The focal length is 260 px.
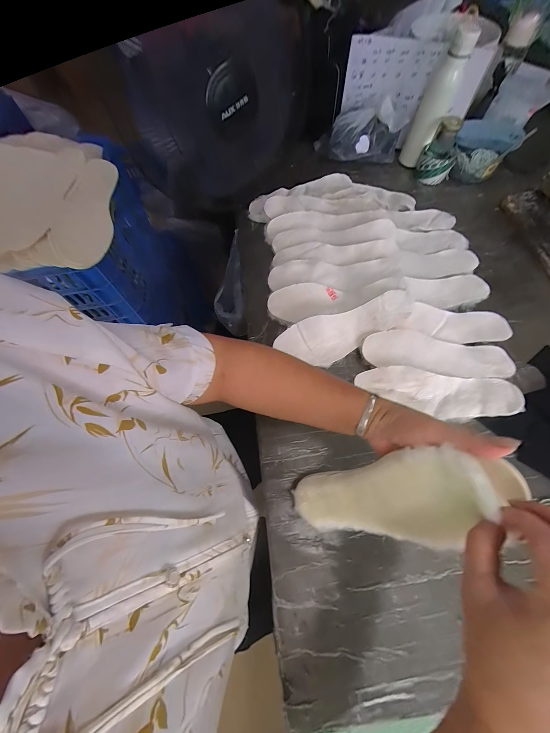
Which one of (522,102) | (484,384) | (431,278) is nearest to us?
(484,384)

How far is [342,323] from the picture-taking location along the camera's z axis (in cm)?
49.2

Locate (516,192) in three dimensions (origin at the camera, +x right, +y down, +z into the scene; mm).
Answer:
(612, -442, 668)

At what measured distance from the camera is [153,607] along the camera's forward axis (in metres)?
0.20

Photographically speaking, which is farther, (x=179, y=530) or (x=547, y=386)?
(x=547, y=386)

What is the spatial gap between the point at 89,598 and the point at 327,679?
31.9 centimetres

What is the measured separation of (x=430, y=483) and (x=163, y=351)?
0.916ft

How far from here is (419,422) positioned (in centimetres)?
25.0

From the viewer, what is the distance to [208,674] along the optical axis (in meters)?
0.20

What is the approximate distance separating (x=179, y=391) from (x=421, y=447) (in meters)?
0.24

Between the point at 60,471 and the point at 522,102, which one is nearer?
the point at 60,471

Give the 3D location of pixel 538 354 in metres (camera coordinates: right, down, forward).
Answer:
(0.499, -0.023, 0.500)

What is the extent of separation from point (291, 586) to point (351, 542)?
0.10 metres

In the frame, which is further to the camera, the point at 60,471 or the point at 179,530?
the point at 179,530

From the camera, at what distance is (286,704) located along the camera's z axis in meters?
0.31

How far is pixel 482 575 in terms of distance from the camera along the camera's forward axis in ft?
0.60

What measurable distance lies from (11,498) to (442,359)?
0.56 m

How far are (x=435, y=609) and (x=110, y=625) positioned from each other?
1.267 ft

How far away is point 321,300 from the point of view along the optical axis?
0.53 metres

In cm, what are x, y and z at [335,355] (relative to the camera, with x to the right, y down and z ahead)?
(11.3, -2.1, 49.0)

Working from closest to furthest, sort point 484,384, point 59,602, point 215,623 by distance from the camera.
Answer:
point 59,602 → point 215,623 → point 484,384

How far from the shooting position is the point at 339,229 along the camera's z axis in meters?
0.60

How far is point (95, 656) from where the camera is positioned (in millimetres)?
170
